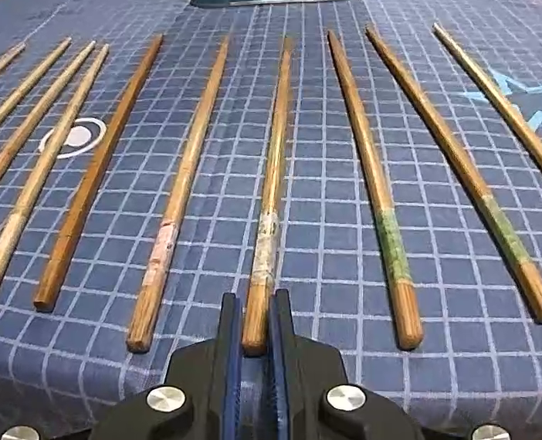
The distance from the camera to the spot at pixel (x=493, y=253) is 151 mm.
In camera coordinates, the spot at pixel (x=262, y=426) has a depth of 115 mm.
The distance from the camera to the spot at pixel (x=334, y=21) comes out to 326 mm.
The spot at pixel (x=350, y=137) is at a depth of 209 mm.
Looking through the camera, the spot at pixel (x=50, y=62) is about 302 mm away.
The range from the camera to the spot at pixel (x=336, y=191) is 181 mm.
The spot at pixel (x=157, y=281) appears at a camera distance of 145 mm.
